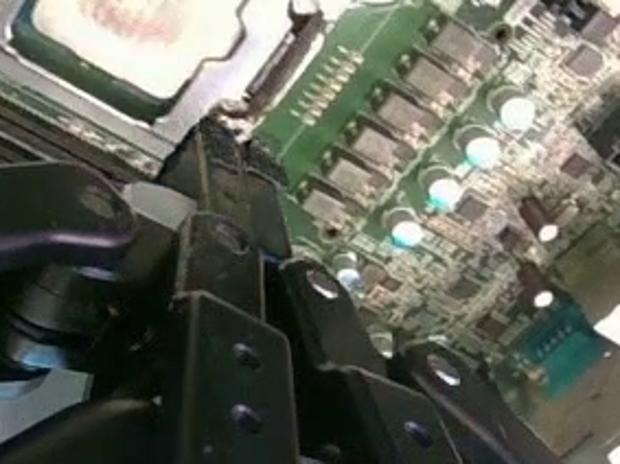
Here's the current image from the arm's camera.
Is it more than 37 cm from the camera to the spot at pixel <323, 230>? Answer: Nope
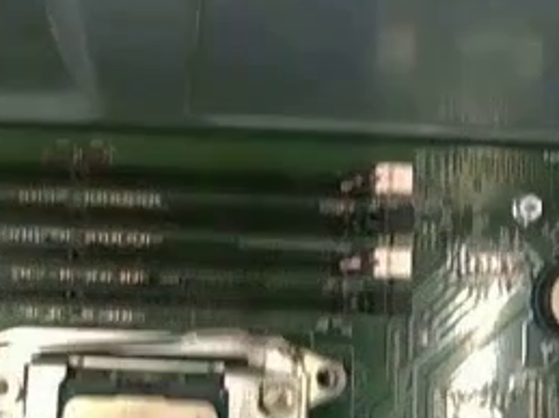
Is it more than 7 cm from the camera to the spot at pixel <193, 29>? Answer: Yep
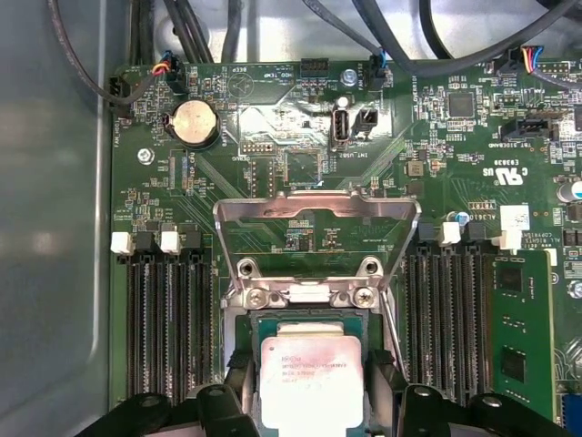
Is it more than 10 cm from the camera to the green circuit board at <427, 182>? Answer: Yep
